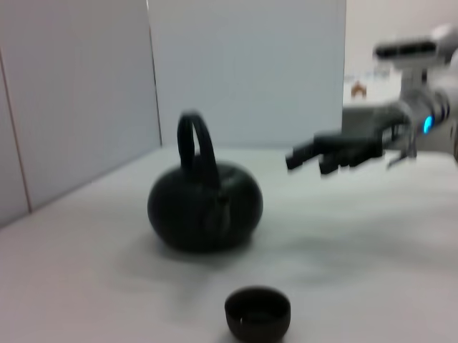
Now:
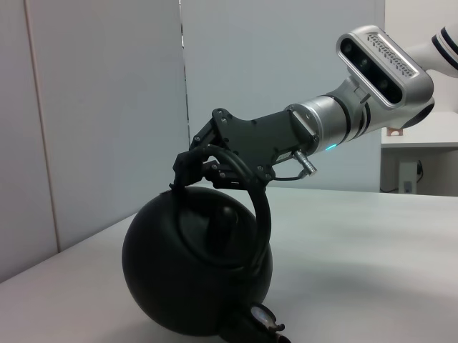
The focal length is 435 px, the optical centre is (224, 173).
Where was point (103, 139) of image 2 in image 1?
[68, 101]
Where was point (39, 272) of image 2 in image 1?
[10, 233]
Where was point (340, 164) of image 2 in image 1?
[304, 125]
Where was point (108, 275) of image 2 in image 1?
[80, 234]
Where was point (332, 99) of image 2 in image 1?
moved
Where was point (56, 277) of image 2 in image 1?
[29, 237]
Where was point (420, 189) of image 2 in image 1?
hidden
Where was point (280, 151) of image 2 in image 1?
moved
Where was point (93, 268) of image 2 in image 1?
[65, 228]
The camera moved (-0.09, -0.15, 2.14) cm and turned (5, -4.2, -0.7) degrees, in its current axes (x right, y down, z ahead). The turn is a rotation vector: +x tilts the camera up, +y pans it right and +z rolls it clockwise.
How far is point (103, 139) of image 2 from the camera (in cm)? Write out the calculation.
In image 1: (68, 101)
Lens distortion: small
With the camera's turn undone = (68, 101) rotated by (-5, 4.2, 0.7) degrees = (105, 139)
Parallax in x = 105 − 103 = 2 px, too small to triangulate
Depth ≈ 70.9 cm
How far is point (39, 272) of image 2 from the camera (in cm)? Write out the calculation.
In image 1: (10, 233)
Lens distortion: small
With the camera's turn undone = (10, 233) rotated by (-5, 4.2, 0.7) degrees = (44, 267)
Parallax in x = 44 − 39 = 5 px, too small to triangulate
Depth ≈ 56.6 cm
